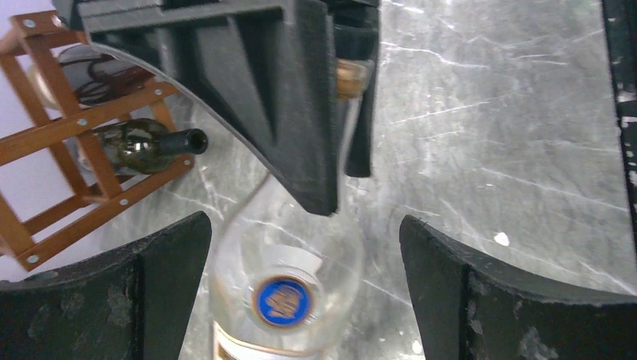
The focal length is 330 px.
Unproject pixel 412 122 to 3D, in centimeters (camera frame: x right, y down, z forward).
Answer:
(9.0, -5.7, 30.8)

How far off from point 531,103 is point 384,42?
0.165m

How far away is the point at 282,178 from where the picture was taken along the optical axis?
5.17 inches

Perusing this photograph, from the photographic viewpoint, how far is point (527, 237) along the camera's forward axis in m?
0.232

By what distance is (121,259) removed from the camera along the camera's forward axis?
8.7 centimetres

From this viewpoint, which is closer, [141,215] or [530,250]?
[530,250]

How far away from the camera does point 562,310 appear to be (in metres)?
0.052

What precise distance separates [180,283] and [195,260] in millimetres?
15

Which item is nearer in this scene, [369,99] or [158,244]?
[158,244]

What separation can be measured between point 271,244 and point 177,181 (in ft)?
1.308

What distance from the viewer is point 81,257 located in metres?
0.556

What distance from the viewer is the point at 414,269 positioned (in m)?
0.128

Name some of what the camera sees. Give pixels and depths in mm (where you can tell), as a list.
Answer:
- dark bottle [146,144]: 398 mm
- rack [68,142]

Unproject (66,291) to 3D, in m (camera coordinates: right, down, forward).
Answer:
(-0.049, 0.021, 0.063)

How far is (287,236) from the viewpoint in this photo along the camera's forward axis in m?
0.153

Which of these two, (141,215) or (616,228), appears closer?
(616,228)

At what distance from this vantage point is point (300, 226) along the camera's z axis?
0.514 feet

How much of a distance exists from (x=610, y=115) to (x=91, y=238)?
716mm
